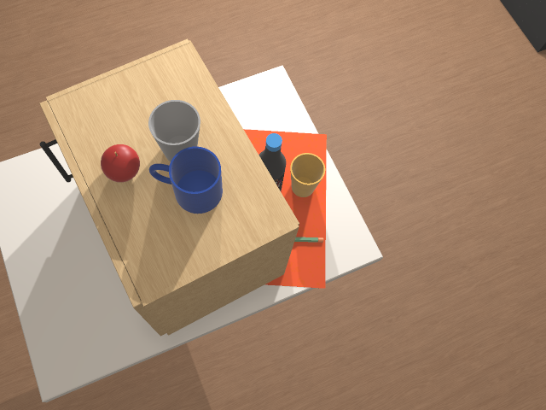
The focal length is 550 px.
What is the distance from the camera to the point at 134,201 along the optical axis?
87.2 cm

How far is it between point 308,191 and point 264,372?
813mm

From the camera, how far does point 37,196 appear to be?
1.192 metres

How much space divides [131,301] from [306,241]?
47.0 centimetres

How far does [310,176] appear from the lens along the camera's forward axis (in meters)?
1.229

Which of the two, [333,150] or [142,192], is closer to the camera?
[142,192]

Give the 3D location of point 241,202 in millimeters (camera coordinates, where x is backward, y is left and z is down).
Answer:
(-882, 52, -5)

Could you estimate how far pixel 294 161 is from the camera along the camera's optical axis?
3.793 feet

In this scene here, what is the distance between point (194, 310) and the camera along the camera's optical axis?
102.2cm

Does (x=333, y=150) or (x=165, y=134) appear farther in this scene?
(x=333, y=150)

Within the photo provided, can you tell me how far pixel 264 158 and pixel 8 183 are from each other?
58.8 centimetres

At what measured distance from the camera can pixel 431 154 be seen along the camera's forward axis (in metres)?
2.083

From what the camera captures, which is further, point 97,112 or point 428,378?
point 428,378

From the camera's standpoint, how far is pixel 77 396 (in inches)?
66.91

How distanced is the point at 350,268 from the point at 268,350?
2.368ft

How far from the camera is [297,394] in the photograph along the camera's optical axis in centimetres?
174.2

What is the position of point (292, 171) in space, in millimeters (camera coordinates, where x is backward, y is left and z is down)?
(-1142, -40, -70)

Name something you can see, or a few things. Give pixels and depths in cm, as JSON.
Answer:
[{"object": "cup", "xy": [306, 172], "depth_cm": 122.4}, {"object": "mug", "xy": [193, 178], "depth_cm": 88.8}]
